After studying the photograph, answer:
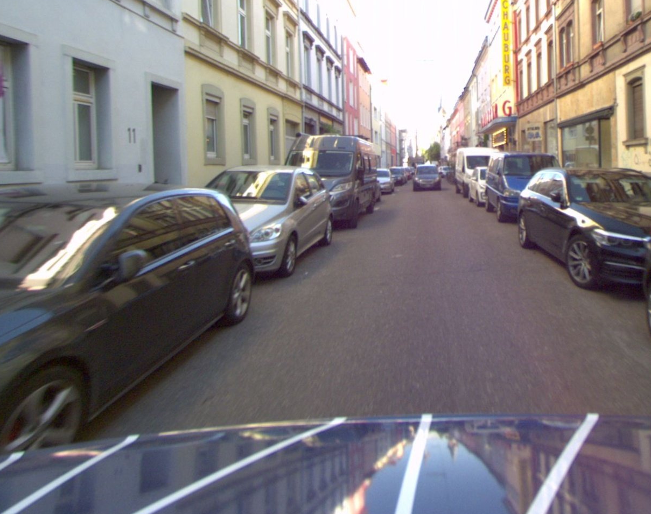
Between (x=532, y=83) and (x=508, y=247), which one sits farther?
(x=532, y=83)

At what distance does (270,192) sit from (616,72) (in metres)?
11.7

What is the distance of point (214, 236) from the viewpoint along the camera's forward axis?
508 centimetres

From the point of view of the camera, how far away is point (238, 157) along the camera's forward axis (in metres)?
15.8

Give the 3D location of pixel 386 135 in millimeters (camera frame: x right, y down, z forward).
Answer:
(9037, -17407, 69017)

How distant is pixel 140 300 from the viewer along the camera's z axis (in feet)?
12.4

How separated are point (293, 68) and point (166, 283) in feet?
64.4

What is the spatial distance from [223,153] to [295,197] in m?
7.17

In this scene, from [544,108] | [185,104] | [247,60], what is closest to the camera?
[185,104]

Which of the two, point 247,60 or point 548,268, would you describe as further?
point 247,60

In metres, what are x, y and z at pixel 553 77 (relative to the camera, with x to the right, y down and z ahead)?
(10.95, -8.46, 20.95)

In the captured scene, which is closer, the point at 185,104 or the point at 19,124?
the point at 19,124

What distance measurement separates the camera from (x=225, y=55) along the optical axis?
14.8 m

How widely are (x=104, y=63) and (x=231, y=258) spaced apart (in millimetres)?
6451

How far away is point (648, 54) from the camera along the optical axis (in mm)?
10752

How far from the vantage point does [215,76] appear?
14077mm

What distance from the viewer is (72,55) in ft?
28.8

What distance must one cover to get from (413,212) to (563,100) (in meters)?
8.87

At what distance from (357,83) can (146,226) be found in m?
39.3

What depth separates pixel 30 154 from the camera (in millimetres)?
8171

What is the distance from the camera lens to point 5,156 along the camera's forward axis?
815cm

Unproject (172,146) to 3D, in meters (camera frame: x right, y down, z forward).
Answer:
(-3.49, -2.67, 12.29)

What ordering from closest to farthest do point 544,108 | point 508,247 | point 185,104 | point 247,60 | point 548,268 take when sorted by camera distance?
1. point 548,268
2. point 508,247
3. point 185,104
4. point 247,60
5. point 544,108
